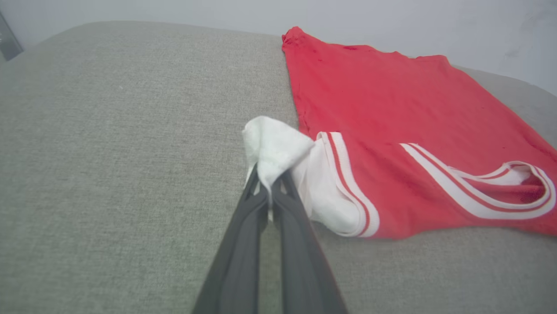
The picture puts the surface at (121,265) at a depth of 5.1 inches.
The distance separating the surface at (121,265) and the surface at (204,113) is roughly 5.4 inches.
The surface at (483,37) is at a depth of 22.8 inches.
